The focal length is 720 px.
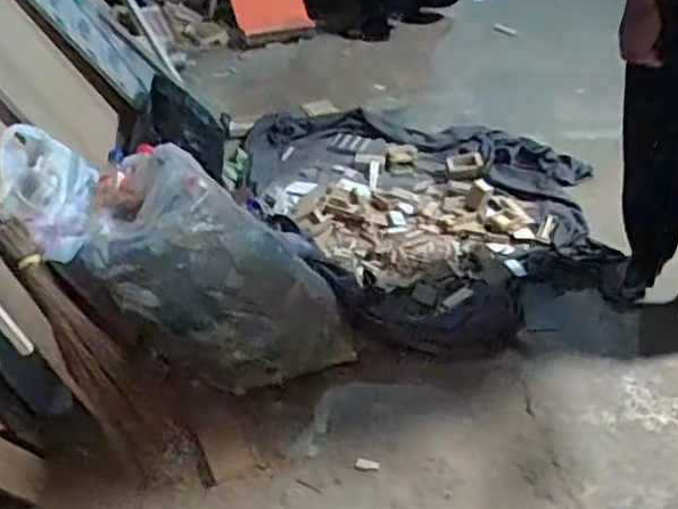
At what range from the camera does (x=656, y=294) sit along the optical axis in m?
1.875

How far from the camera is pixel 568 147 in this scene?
2.435m

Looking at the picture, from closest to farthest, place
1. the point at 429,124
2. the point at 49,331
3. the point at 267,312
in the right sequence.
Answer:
the point at 49,331 < the point at 267,312 < the point at 429,124

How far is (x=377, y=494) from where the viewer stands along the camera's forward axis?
147.2cm

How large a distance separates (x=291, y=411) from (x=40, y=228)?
660 mm

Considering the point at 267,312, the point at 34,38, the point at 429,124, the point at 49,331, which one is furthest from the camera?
the point at 429,124

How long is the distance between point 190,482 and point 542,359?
853 millimetres

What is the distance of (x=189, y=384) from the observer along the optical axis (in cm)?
158.7

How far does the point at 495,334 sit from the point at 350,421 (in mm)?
437

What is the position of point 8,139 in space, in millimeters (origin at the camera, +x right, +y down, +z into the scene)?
(-749, -261, 1684)

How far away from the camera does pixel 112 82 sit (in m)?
2.370

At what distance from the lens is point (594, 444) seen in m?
1.525

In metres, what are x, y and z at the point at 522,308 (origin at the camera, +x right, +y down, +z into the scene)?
(0.476, 0.138, 1.826)

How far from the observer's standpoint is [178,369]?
5.176 feet

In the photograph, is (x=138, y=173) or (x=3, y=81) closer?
(x=138, y=173)

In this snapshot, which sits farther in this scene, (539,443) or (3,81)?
(3,81)

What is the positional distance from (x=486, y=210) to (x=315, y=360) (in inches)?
32.05

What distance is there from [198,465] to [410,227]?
933 mm

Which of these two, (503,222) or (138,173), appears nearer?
(138,173)

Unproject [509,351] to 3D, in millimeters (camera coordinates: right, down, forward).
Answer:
(416, 236, 1726)

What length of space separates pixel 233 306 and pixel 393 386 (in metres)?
0.409

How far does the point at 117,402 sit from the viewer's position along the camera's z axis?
5.069ft

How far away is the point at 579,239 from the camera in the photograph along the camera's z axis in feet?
6.759
